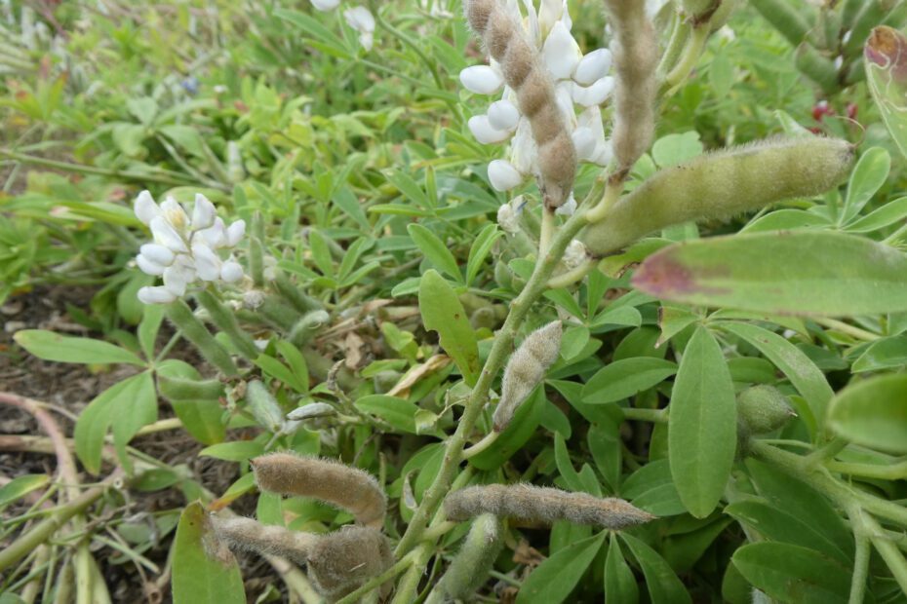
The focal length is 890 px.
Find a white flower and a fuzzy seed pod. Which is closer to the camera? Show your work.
White flower: at (184, 246), depth ≈ 37.7 cm
Fuzzy seed pod: at (724, 187), depth ≈ 24.1 cm
Depths: 24.1 < 37.7
Answer: fuzzy seed pod
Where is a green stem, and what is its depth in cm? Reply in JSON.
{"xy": [488, 378], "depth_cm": 29.5}
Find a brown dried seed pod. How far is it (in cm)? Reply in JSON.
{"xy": [543, 506], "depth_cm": 28.0}
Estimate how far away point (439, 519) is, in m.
0.33
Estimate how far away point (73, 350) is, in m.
0.43
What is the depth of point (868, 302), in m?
0.22
